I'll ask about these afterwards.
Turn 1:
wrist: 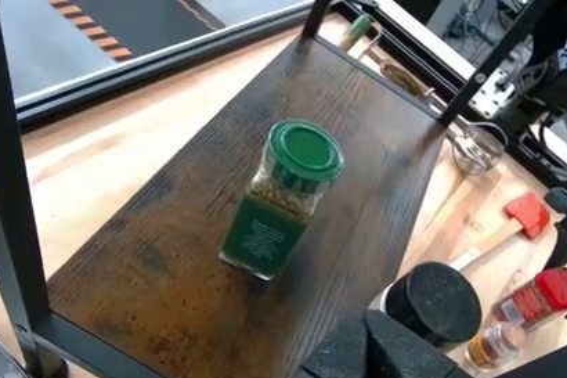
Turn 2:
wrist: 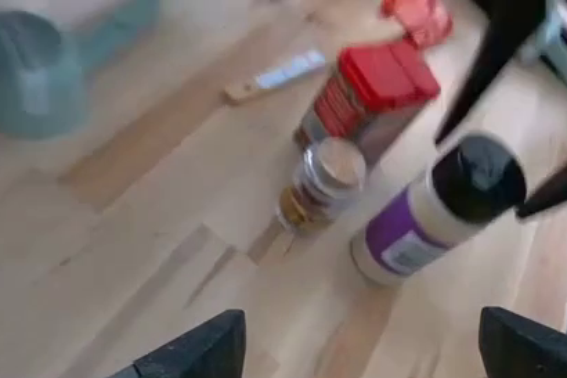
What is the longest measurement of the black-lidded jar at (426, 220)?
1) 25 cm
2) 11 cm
2

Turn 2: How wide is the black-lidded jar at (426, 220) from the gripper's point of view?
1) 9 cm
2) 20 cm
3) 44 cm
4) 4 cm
4

